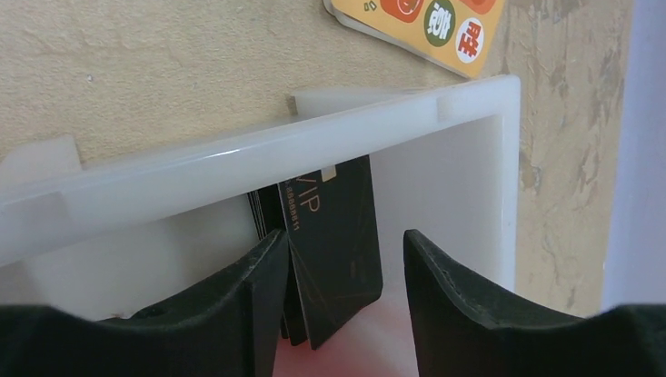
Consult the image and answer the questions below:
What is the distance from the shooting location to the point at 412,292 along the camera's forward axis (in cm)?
12.3

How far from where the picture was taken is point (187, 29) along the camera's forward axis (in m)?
0.138

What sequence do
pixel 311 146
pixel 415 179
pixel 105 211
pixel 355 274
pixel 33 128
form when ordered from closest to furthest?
pixel 105 211
pixel 311 146
pixel 33 128
pixel 415 179
pixel 355 274

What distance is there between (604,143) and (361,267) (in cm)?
28.8

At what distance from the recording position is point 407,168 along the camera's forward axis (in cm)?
15.6

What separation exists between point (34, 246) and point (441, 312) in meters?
0.076

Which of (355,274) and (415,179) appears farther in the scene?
(355,274)

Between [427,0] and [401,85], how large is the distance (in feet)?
0.130

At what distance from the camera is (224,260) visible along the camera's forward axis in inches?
6.35

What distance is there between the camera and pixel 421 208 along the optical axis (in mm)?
158

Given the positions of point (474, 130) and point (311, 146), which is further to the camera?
point (474, 130)

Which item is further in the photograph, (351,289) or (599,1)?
(599,1)

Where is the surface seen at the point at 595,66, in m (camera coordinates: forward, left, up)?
(0.303, -0.208, 0.097)

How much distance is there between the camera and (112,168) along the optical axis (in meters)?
0.065

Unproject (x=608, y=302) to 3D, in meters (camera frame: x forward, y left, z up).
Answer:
(0.425, -0.310, -0.129)

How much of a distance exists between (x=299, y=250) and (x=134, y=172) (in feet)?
0.316

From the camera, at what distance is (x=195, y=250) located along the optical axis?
0.504 ft

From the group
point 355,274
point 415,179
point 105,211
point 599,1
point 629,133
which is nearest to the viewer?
point 105,211

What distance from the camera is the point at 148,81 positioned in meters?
0.135

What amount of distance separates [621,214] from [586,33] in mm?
209

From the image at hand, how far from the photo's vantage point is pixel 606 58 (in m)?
0.311

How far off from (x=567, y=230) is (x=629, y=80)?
0.149m

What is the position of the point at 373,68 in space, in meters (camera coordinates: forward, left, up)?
(0.185, -0.019, 0.056)
